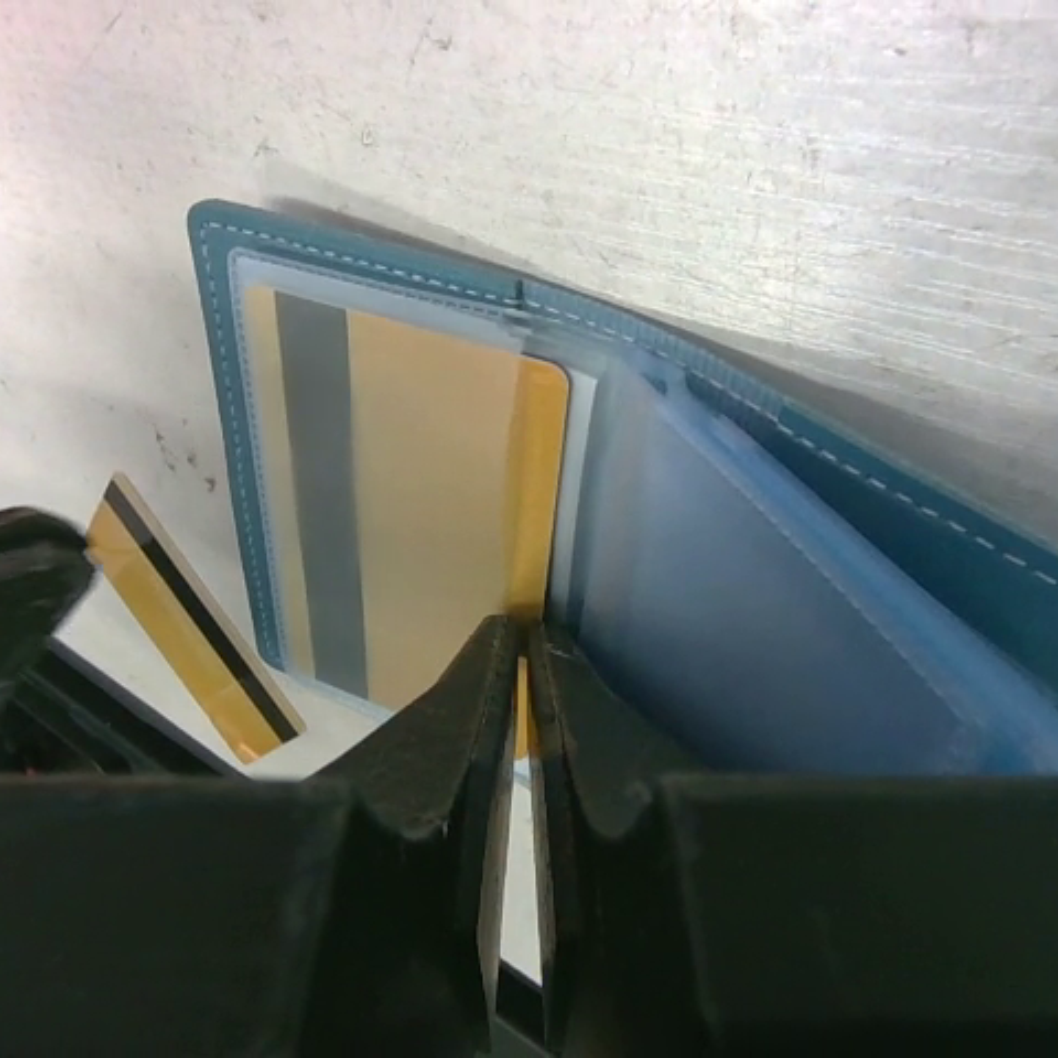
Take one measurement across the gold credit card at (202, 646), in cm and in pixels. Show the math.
True size ≈ 8.4 cm
Edges: (100, 505), (275, 746)
Apparent size = √((275 − 100)² + (746 − 505)²) = 298 px
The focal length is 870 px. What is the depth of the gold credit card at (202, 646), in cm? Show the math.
Depth = focal length × true size / apparent size = 870 × 8.4 / 298 = 24.5 cm
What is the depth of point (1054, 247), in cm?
8.1
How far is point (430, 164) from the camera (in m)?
0.121
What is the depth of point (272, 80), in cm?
13.2
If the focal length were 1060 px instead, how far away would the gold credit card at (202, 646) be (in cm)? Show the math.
Depth = focal length × true size / apparent size = 1060 × 8.4 / 298 = 29.9 cm
